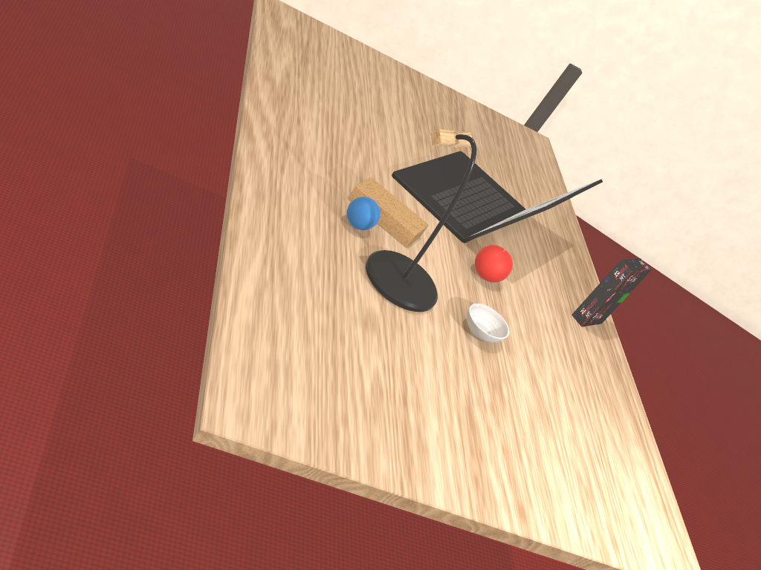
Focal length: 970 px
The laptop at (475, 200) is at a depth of 228 centimetres.
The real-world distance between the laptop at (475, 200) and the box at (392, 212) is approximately 36 centimetres.
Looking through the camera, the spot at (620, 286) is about 206 centimetres away.
